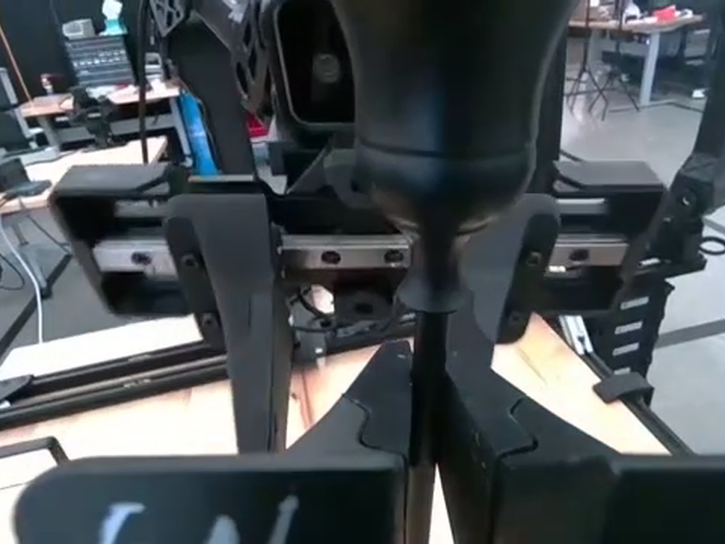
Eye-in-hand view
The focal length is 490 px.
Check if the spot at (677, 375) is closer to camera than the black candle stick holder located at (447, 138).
No
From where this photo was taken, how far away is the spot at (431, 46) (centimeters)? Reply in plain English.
From the lens, the spot at (431, 46) is about 6.3 centimeters away.
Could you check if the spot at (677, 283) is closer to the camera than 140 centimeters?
No
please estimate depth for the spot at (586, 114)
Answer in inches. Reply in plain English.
The spot at (586, 114) appears at a camera distance of 179.1 inches.
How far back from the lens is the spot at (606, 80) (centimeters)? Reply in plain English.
From the viewpoint of this photo, the spot at (606, 80) is 481.3 centimeters away.
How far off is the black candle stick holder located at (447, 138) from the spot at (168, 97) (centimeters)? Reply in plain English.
The spot at (168, 97) and the black candle stick holder located at (447, 138) are 401.6 centimeters apart.
